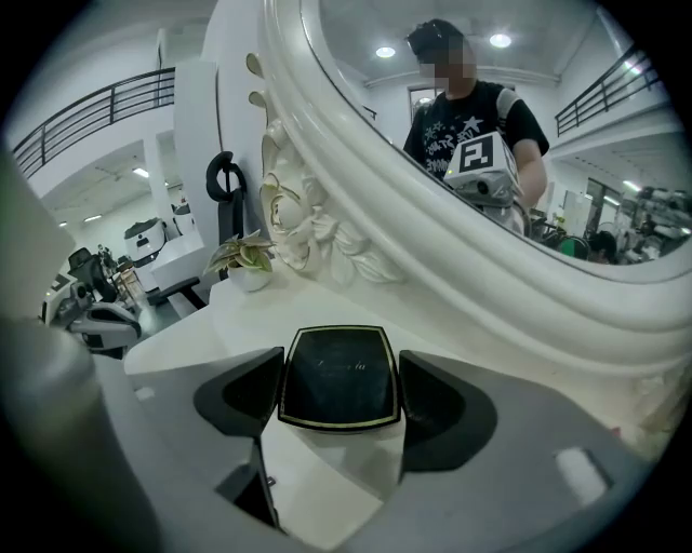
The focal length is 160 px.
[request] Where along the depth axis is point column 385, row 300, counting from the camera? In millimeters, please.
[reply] 147 millimeters.
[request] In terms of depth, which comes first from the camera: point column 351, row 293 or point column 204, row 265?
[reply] Point column 351, row 293.
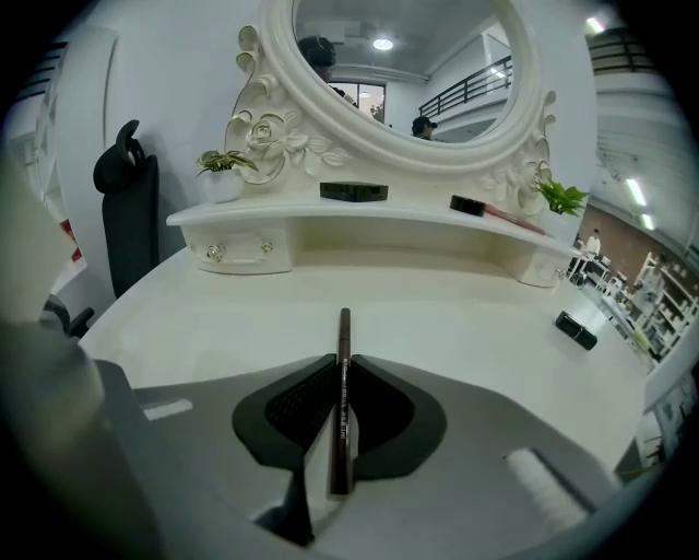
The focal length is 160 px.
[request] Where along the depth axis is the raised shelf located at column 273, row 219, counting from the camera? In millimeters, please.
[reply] 172 millimeters.
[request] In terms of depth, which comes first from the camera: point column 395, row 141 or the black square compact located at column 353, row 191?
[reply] The black square compact located at column 353, row 191.
